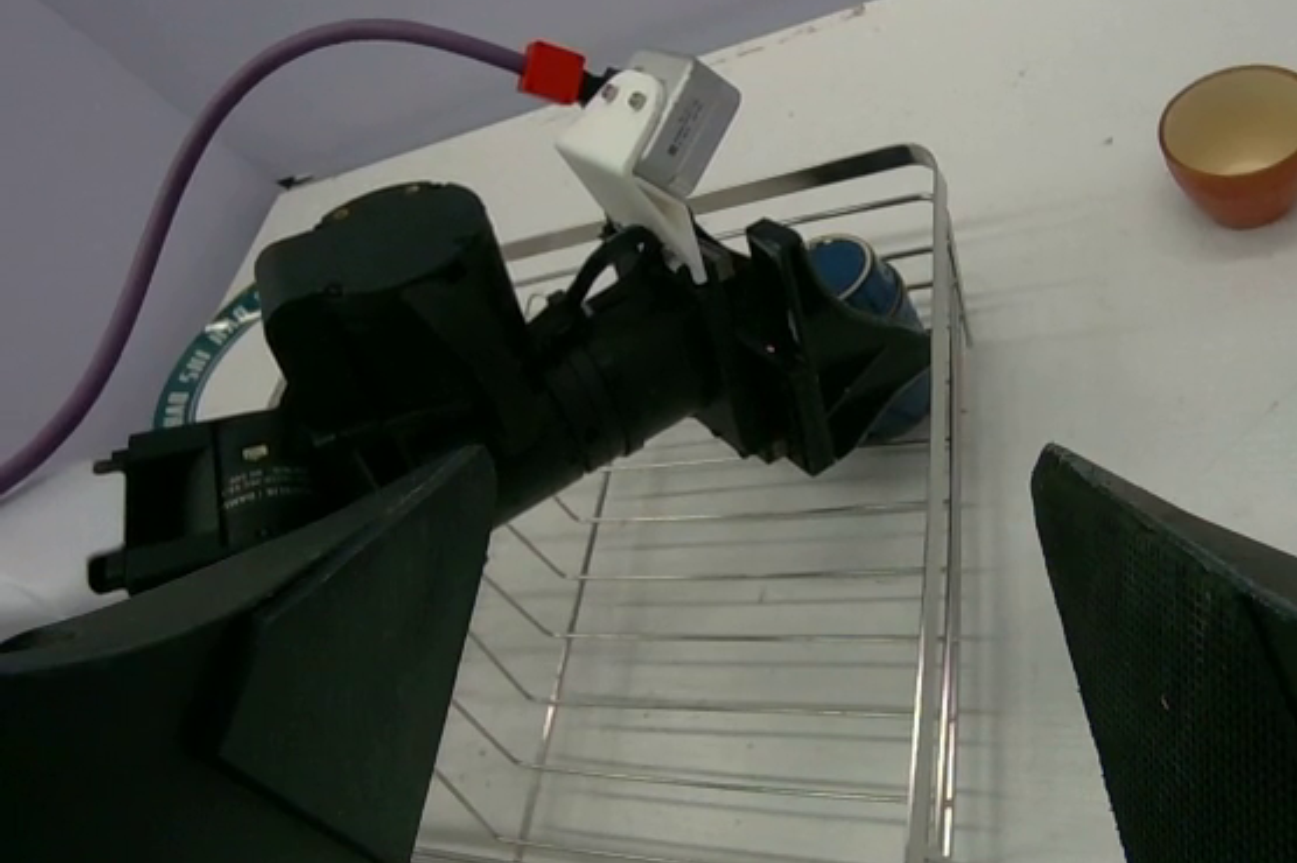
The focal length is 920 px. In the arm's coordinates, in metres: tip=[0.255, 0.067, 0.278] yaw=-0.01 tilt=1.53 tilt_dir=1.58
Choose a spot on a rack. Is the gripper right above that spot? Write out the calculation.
Rack: pixel (707, 684)
Where the gripper would land: (1096, 761)
Error right in the picture ≈ -0.167 m
Error up in the picture ≈ 0.049 m
Picture right, in the arm's axes = (cos(yaw), sin(yaw)) = (cos(-0.01), sin(-0.01)) = (1.000, -0.010)
Picture up, in the arm's axes = (-sin(yaw), cos(yaw)) = (0.010, 1.000)
Move = error right × picture right + error up × picture up = -0.167 × (1.000, -0.010) + 0.049 × (0.010, 1.000) = (-0.167, 0.051) m
New position = tip + move = (0.255, 0.067) + (-0.167, 0.051) = (0.088, 0.118) m
Distance to move = √((-0.167)² + 0.051²) = 0.175 m
Lined up (within 0.02 m)? 0.175 ≥ 0.02, so no
